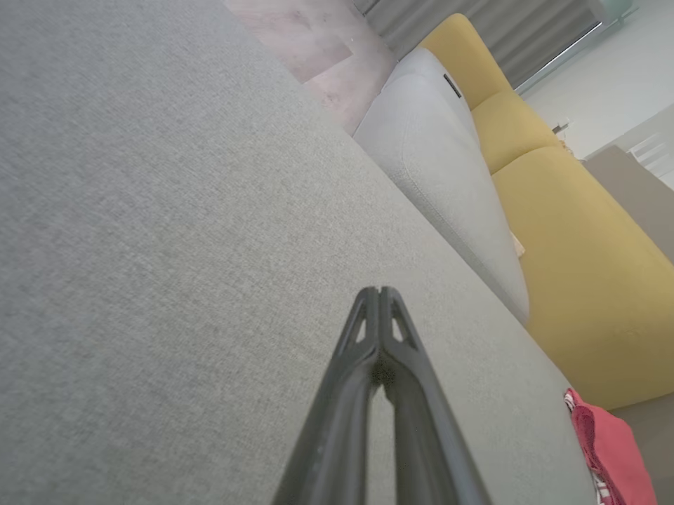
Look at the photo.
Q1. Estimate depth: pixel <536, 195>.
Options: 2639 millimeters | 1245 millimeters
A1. 1245 millimeters

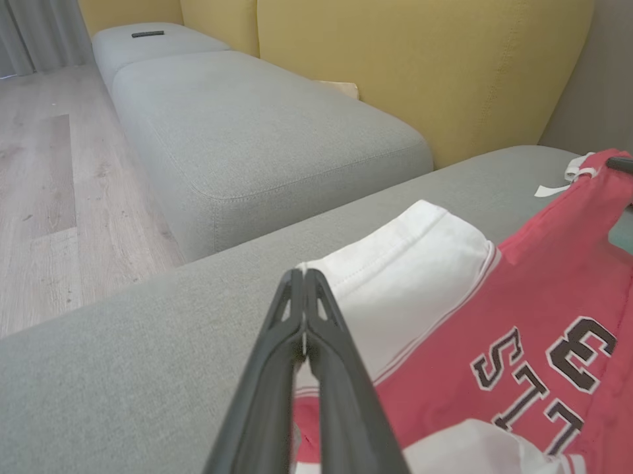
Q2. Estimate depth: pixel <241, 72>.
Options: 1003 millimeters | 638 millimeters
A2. 1003 millimeters

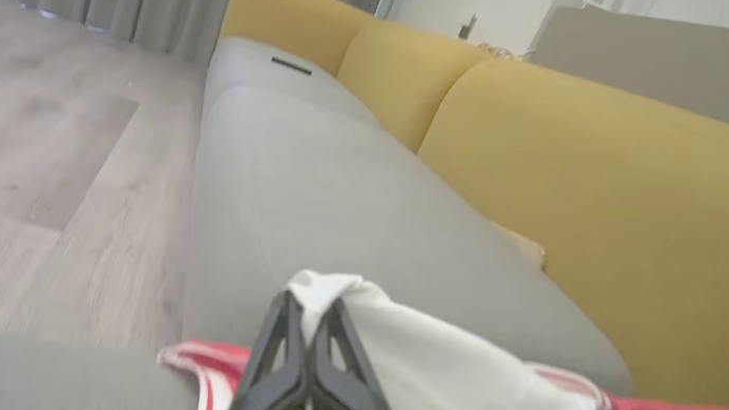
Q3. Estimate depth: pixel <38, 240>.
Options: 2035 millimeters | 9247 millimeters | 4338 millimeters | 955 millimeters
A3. 955 millimeters

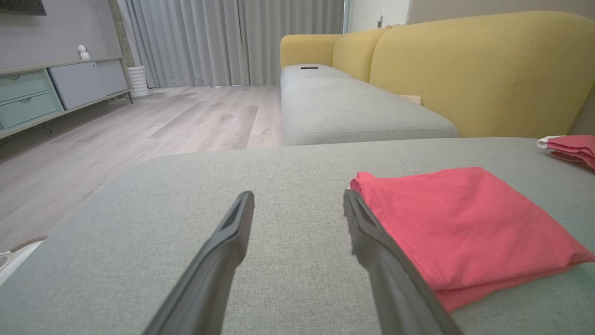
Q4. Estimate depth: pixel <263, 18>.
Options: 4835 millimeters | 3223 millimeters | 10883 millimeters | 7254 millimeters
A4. 3223 millimeters

